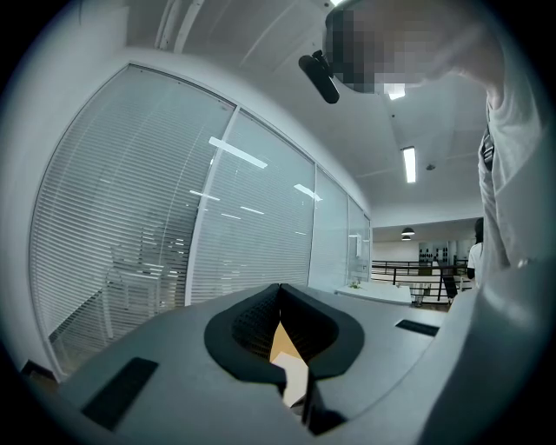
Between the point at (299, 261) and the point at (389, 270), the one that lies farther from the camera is the point at (389, 270).
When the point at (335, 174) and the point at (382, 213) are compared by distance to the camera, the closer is the point at (335, 174).
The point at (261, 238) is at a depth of 1.02 m.
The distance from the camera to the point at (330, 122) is 2.05 m.
